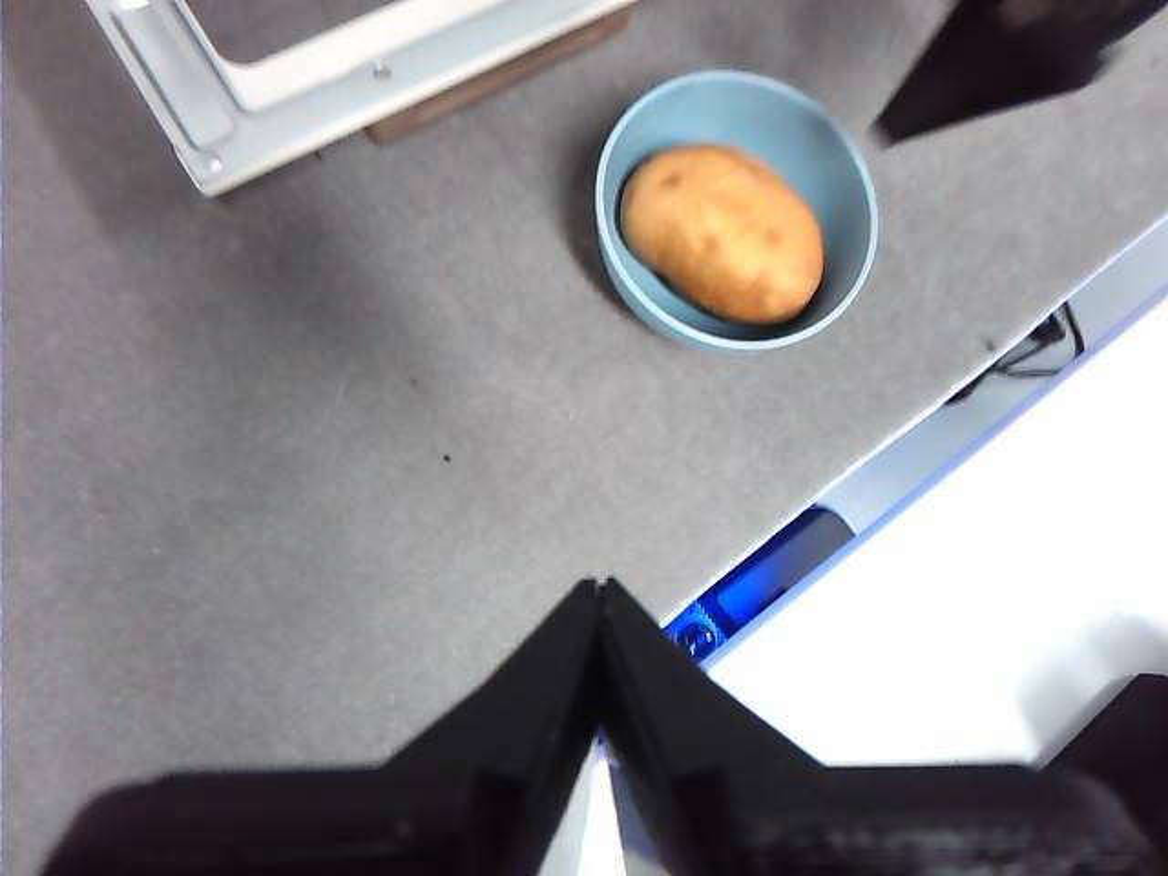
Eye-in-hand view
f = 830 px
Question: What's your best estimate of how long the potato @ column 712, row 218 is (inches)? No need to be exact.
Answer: close to 4 in

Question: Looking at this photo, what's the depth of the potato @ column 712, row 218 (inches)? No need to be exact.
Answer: The potato @ column 712, row 218 sits about 13 in away.

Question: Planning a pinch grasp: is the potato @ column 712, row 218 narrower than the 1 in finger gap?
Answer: No

